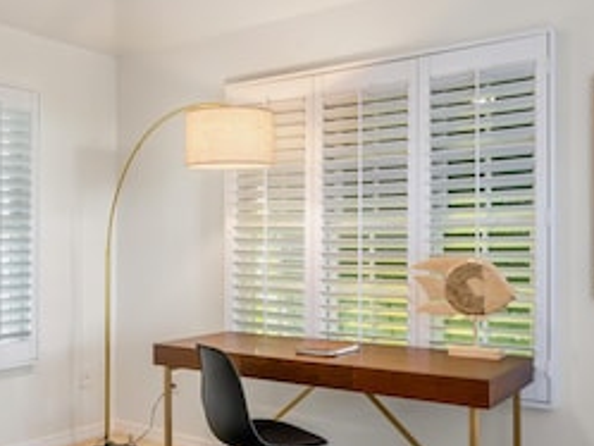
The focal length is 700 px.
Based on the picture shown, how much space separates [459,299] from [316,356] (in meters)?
0.66

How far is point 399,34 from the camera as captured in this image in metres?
3.62

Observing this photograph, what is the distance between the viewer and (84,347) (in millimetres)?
4408

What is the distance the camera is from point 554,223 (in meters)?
3.16

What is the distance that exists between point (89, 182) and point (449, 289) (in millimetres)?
2492

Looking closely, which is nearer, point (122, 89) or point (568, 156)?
point (568, 156)

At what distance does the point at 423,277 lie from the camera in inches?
125

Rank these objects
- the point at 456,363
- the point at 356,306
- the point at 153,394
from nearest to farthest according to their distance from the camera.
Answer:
the point at 456,363, the point at 356,306, the point at 153,394

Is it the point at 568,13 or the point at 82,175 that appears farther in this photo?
the point at 82,175

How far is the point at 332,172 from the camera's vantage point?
373 centimetres

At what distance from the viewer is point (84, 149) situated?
4.46 meters

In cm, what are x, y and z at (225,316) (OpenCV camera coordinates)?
(-43, 55, 405)

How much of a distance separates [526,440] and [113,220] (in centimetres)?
282

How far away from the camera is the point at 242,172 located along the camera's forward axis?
13.2ft

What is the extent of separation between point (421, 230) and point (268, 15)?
1.50 meters

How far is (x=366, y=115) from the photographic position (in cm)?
364

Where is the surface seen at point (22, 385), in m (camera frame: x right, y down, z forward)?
(-1.65, 0.98, 4.01)

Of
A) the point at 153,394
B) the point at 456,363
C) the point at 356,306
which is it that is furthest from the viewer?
the point at 153,394

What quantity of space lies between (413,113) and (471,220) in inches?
23.3

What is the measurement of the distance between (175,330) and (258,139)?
5.21ft

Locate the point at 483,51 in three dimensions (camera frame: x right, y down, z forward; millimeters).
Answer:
(826, -774, 3343)

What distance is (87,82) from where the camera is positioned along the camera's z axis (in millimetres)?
4494

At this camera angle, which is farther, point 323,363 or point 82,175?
point 82,175
